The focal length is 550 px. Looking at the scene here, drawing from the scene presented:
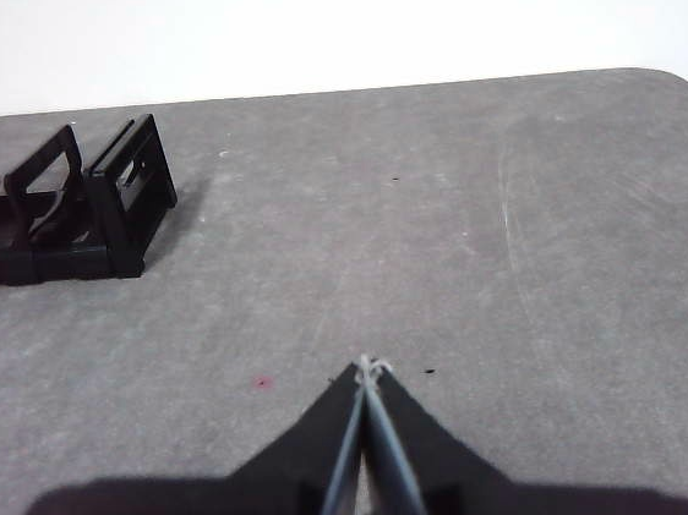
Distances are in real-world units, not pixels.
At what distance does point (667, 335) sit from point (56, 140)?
43.5cm

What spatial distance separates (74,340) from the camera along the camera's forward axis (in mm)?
338

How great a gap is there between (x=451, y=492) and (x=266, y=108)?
678 millimetres

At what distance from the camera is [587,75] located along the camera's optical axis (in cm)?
71.3

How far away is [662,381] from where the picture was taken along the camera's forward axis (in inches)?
10.65

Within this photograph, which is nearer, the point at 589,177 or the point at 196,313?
the point at 196,313

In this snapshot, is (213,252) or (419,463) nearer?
(419,463)

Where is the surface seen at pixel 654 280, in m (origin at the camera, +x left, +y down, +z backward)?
(-0.195, 0.015, -0.339)

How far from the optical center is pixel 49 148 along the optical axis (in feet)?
1.368

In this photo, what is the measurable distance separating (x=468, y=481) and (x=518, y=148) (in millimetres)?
496

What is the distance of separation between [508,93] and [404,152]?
213 millimetres

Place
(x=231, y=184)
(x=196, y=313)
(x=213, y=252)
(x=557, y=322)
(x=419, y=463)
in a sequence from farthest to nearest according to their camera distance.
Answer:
1. (x=231, y=184)
2. (x=213, y=252)
3. (x=196, y=313)
4. (x=557, y=322)
5. (x=419, y=463)

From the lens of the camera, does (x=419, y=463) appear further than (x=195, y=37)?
No

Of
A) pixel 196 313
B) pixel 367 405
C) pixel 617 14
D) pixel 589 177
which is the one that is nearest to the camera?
pixel 367 405

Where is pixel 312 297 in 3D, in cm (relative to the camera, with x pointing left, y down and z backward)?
(2.0, 2.6, -35.5)

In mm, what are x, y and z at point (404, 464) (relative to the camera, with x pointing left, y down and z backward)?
(-9, 31, -83)

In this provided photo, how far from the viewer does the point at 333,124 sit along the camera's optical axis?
63.0cm

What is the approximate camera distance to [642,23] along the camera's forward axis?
0.685 meters

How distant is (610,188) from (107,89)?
2.010 ft

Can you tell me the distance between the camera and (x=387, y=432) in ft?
0.307

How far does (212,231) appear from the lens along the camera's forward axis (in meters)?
0.440

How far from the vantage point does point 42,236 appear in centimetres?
41.7

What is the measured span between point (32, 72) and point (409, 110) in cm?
47.4
